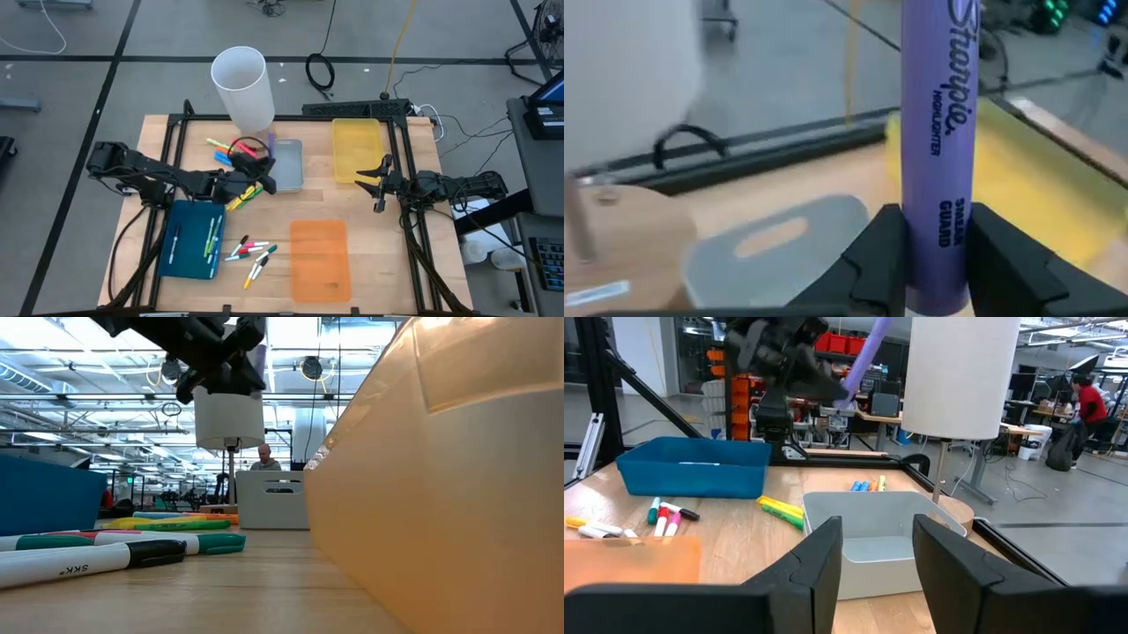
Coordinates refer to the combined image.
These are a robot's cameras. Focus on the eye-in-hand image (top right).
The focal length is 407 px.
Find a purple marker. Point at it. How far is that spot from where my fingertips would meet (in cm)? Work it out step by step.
Where the fingertips would meet: pixel (929, 218), depth ~ 11.0 cm
Purple marker: pixel (936, 82), depth ~ 8.3 cm
Ahead = object depth - fingertip depth = 8.3 - 11.0 = -2.7 cm
Right of the fingertips ~ -0.1 cm
Down from the fingertips ~ -3.2 cm
Straight-line distance = sqrt(ahead**2 + right**2 + down**2) = sqrt((-2.7)**2 + (-0.1)**2 + (-3.2)**2) = 4.2 cm
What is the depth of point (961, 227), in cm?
9.2
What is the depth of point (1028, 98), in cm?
299.8
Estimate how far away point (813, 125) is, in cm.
210.0
